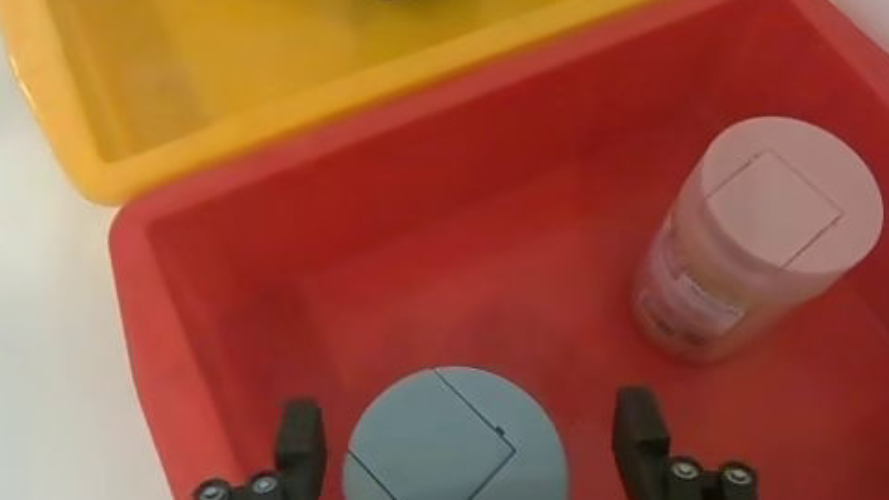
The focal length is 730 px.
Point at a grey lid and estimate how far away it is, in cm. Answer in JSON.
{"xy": [456, 471], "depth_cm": 16.4}
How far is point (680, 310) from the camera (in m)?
0.223
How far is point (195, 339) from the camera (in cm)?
19.3
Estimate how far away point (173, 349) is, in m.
0.180
